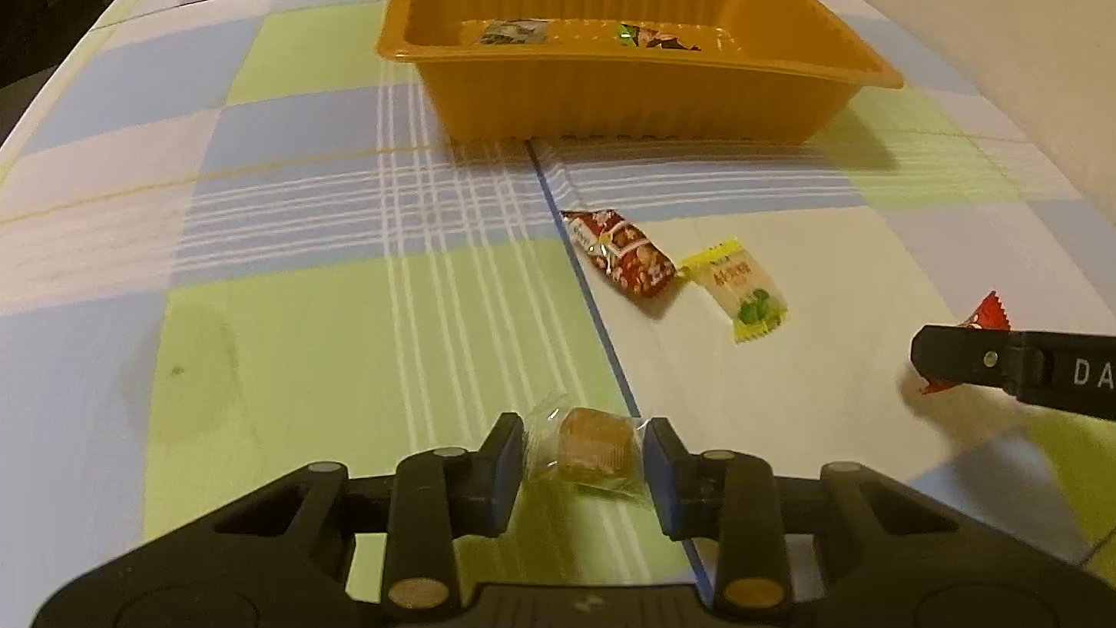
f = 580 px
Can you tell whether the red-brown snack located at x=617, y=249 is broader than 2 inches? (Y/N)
N
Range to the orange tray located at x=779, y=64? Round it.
10 inches
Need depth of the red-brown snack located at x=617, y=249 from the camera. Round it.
9 inches
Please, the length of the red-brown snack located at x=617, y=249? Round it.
2 inches
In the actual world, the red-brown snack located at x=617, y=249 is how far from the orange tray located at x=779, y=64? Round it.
5 inches
